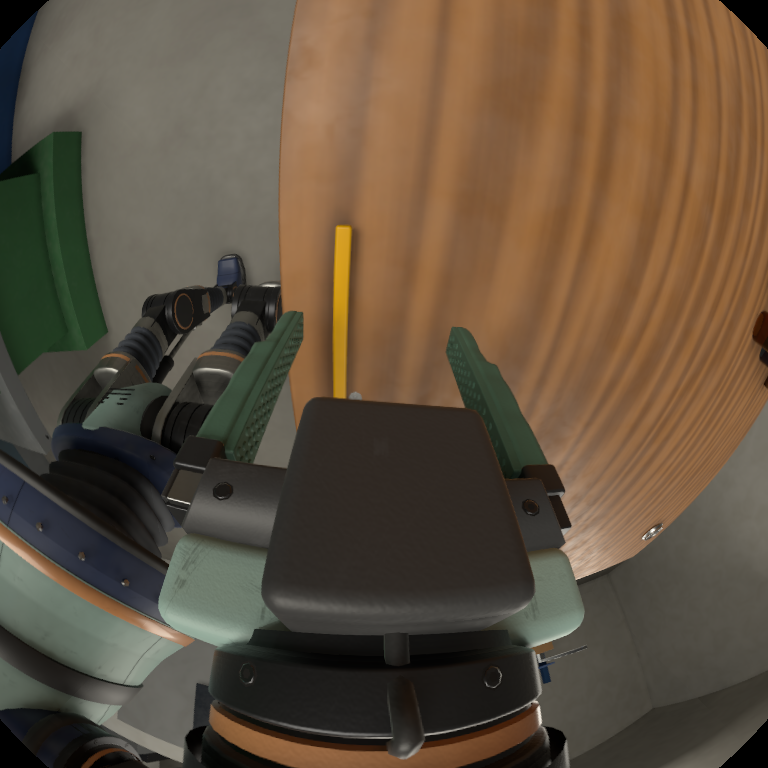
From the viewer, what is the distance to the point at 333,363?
0.727 feet

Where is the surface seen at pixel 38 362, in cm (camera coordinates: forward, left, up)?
(107.7, 226.0, 14.1)

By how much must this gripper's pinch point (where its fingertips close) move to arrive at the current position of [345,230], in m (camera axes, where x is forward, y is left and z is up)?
(0.001, 0.019, 0.063)

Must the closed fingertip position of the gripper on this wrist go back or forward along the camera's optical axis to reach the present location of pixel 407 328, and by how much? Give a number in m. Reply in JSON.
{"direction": "forward", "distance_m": 0.053}

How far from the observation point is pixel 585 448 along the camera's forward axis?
32.4 centimetres

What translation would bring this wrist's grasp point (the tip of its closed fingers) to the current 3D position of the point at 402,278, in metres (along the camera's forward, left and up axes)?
(0.031, -0.016, 0.042)

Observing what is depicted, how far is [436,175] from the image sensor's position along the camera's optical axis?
158 millimetres

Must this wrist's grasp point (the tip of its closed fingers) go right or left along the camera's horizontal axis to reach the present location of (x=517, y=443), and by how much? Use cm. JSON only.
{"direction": "right", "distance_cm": 4.7}

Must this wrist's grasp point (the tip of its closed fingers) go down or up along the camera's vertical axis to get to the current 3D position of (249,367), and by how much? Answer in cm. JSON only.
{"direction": "down", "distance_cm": 2.2}

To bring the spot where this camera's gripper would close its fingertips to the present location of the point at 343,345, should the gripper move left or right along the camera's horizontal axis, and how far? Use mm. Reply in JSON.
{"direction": "left", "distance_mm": 24}

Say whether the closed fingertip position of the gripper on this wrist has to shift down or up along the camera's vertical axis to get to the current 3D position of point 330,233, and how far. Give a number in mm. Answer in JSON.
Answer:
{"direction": "up", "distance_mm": 66}

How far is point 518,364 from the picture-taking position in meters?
0.244

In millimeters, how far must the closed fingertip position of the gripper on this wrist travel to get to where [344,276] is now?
48

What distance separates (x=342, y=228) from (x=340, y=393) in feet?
0.402

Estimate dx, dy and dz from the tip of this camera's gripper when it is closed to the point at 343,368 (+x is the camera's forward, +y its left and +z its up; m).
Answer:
(0.057, 0.026, -0.017)

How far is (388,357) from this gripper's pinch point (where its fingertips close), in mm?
67

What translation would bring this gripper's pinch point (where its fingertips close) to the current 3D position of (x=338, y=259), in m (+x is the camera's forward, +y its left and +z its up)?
(0.011, 0.024, 0.048)

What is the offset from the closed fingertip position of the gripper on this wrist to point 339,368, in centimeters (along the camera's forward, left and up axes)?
(5.7, 2.9, -1.7)
